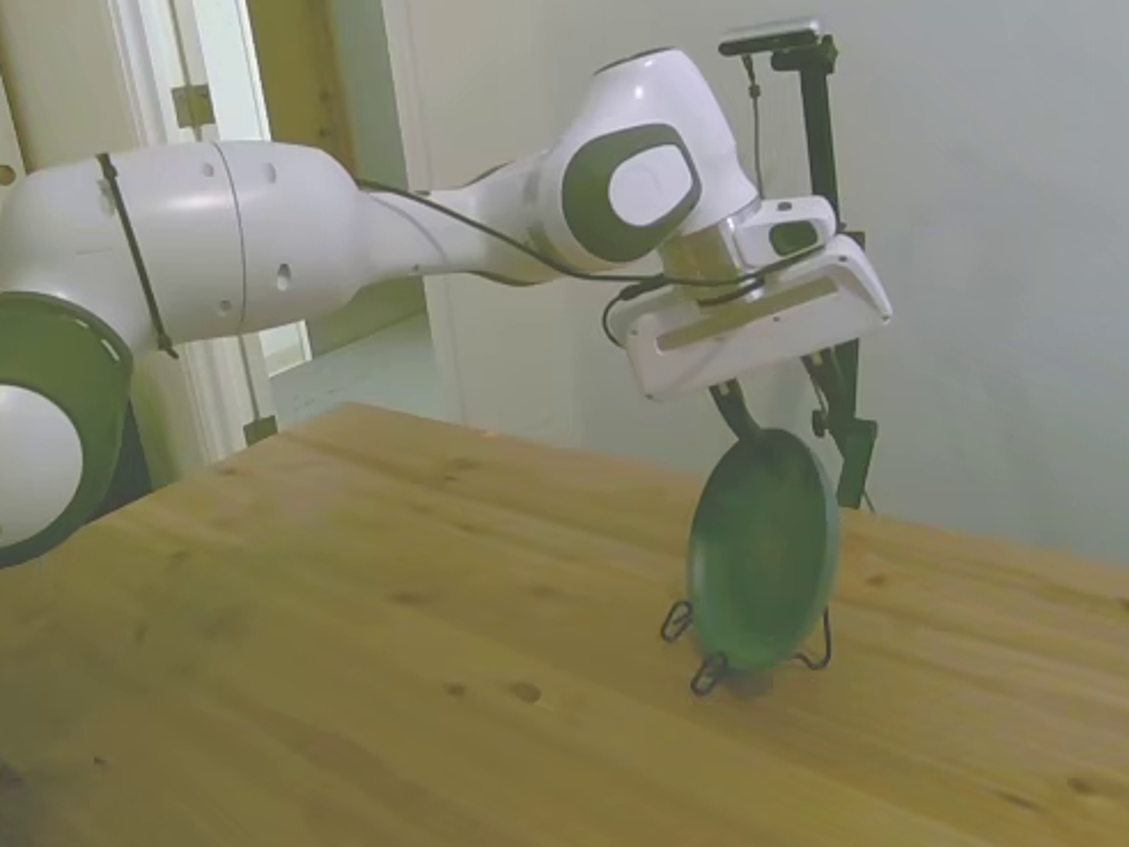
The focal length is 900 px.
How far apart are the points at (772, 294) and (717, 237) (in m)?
0.069
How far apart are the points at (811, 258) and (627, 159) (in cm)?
16.2
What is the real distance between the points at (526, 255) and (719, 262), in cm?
13.8
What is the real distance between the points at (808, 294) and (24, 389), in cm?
51.7
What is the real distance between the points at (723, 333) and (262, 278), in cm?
37.1
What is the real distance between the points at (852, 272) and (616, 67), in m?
0.220
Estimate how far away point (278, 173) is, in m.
0.475
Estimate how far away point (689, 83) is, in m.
0.628
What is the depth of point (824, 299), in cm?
65.3
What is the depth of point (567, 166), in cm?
58.2
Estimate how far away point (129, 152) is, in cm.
46.5
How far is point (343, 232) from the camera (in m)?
0.492
